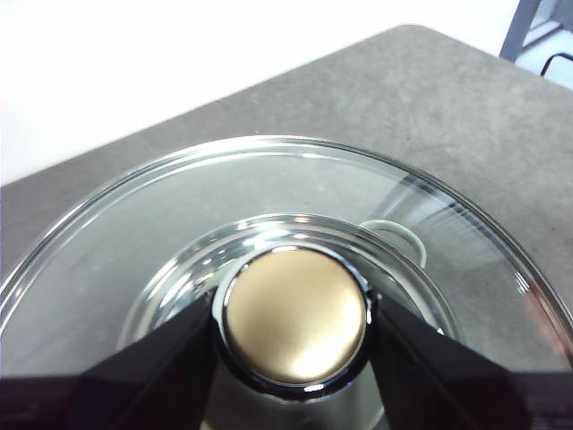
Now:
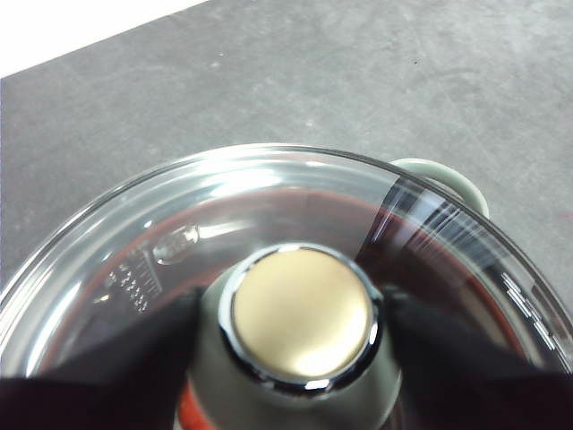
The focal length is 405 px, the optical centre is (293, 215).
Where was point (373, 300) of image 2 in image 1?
moved
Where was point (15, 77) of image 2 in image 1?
[104, 149]
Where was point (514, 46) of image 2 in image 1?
[492, 124]
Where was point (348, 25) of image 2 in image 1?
[357, 107]
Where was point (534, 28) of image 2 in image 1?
[511, 108]
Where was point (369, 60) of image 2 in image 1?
[371, 136]
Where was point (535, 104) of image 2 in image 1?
[503, 173]
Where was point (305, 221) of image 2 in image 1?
hidden
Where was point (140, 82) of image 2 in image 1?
hidden
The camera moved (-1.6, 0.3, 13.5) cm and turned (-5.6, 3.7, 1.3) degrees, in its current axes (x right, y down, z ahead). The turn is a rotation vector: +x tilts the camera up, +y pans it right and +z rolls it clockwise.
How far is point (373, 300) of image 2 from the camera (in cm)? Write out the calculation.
Same point in image 1: it moved, so can't triangulate
Depth ≈ 12.3 cm
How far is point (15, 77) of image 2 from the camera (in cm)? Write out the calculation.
Same point in image 1: (104, 149)
Lens distortion: small
Without the rotation = (104, 149) rotated by (5.6, -3.7, -1.3) degrees = (65, 109)
Parallax in x = 65 - 15 = 50 px
Pixels from centre = 65 - 293 = -228 px
Depth = (focal length × move right - pixels from centre × move ahead) / parallax = (405 × (-1.6) - (-228) × 13.5) / 50 = (-648 - (-3078)) / 50 = 2430 / 50 = 48.6 cm
